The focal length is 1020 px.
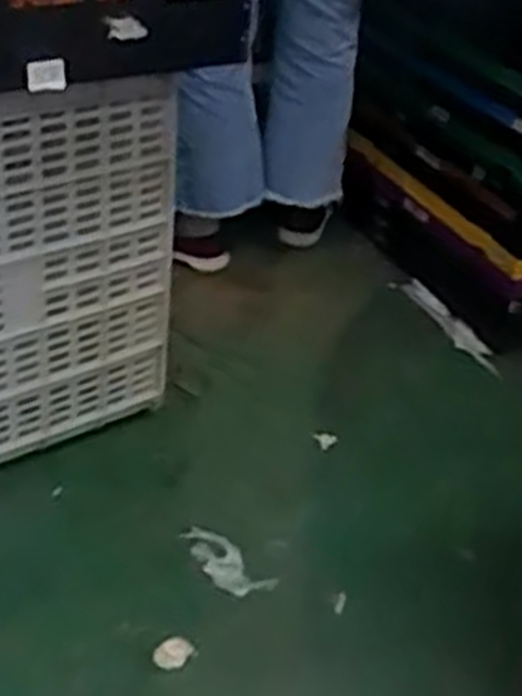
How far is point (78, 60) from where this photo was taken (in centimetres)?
117.2

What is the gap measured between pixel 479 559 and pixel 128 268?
0.67m

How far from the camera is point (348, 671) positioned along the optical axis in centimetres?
133.9

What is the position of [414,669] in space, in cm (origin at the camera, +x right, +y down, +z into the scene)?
(19.5, 40.6, 133.7)

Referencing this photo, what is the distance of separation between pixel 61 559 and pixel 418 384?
73.5 cm

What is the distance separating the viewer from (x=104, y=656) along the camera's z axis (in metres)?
1.31

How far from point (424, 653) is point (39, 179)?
0.80 meters

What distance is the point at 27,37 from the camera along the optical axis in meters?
1.12

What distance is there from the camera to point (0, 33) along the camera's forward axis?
1.10 m

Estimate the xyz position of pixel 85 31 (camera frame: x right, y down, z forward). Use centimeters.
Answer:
(-20.4, -36.7, 116.6)

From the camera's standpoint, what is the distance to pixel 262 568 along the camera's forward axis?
4.859 feet

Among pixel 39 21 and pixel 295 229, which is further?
pixel 295 229

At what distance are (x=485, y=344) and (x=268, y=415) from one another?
1.710 ft

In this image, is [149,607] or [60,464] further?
[60,464]

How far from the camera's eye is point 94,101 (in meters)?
1.35

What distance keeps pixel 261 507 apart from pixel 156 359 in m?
0.29

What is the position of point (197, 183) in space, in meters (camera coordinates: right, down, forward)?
(-0.130, -0.334, 2.054)

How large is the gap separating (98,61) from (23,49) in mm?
101

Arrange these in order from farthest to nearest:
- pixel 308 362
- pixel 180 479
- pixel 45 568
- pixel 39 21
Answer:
1. pixel 308 362
2. pixel 180 479
3. pixel 45 568
4. pixel 39 21

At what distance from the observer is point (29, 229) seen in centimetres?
137.2

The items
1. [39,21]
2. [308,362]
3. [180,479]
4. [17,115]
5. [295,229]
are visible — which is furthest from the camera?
[295,229]

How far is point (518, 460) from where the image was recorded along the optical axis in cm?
165.4
